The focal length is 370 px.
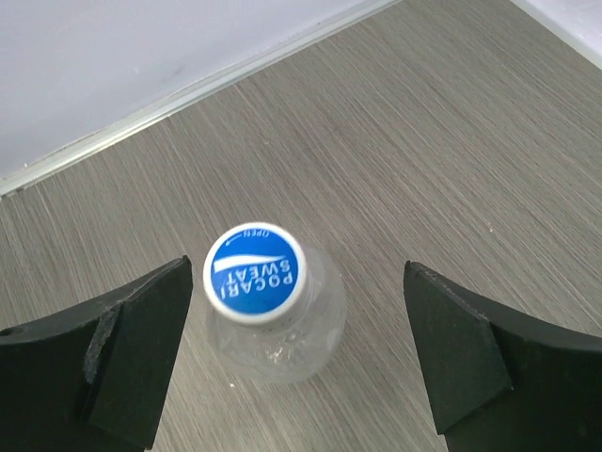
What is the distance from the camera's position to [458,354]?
0.098 m

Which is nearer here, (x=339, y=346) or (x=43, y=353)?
(x=43, y=353)

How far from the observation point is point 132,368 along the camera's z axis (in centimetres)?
9.9

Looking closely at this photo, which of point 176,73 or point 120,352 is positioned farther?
point 176,73

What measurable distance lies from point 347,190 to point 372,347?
0.140m

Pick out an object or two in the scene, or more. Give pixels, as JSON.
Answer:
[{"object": "seemingly plastic bottle", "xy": [317, 319]}]

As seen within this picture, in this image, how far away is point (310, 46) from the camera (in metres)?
0.419

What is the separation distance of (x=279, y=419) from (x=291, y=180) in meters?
0.204

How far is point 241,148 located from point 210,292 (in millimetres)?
288

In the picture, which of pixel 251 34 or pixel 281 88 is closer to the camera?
pixel 281 88

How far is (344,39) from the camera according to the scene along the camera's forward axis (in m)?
0.422

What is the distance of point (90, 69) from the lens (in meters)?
0.375

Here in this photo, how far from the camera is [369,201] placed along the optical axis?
34.1 centimetres

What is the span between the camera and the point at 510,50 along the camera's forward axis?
40.6cm

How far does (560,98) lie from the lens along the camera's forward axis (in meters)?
0.378

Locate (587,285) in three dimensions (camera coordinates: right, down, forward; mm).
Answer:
(237, 50, 303)

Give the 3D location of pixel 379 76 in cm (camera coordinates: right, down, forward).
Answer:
(8.4, -16.1, 39.8)

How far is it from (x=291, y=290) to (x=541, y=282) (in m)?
0.291
